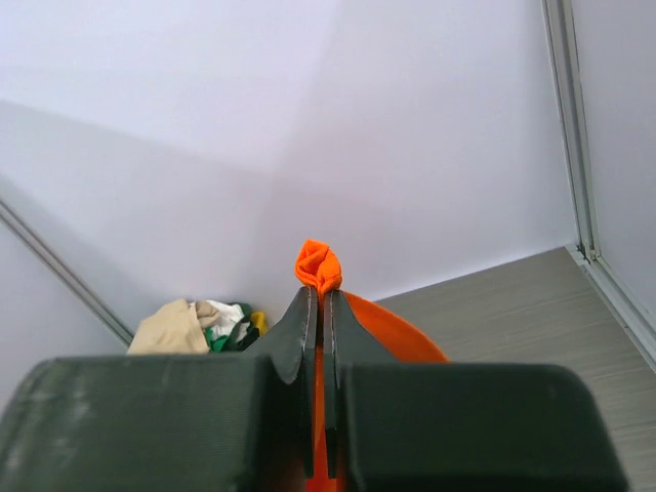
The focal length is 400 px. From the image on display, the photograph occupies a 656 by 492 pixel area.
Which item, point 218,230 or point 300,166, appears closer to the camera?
point 300,166

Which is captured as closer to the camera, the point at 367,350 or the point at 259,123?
the point at 367,350

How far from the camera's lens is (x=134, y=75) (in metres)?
0.745

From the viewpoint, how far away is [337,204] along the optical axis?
866 millimetres

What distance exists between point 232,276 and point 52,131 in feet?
1.606

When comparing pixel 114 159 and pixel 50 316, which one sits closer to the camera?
pixel 114 159

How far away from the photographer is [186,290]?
104.8 centimetres

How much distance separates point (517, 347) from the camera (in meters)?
0.708

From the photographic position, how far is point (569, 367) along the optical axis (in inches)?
25.16

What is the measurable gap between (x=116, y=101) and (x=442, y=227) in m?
0.712

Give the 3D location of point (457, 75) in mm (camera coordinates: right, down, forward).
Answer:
(226, -300, 703)

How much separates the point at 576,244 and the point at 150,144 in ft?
3.045

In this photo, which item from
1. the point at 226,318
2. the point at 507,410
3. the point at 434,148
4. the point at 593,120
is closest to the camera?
the point at 507,410

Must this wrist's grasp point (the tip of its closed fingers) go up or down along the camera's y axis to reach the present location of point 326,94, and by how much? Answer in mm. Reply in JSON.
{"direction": "up", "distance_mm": 296}

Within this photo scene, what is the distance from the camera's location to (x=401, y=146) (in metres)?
0.784

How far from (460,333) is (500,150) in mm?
365

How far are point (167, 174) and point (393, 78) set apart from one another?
507 mm

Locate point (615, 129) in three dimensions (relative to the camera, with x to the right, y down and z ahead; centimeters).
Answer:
(43.3, -17.6, 60.2)

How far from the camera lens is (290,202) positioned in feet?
2.863

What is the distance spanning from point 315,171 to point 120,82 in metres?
0.406

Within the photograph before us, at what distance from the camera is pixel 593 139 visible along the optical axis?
69.0 centimetres

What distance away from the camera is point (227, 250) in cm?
96.1

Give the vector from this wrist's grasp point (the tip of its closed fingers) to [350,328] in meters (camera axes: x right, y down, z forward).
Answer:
(0.008, 0.002, -0.051)

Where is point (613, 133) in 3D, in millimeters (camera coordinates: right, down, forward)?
(438, -172, 612)

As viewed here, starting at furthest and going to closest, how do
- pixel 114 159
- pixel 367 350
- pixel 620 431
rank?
pixel 114 159, pixel 620 431, pixel 367 350

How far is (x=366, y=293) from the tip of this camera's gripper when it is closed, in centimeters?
85.6

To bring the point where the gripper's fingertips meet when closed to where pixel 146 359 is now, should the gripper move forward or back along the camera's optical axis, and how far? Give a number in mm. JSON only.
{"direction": "back", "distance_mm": 115}
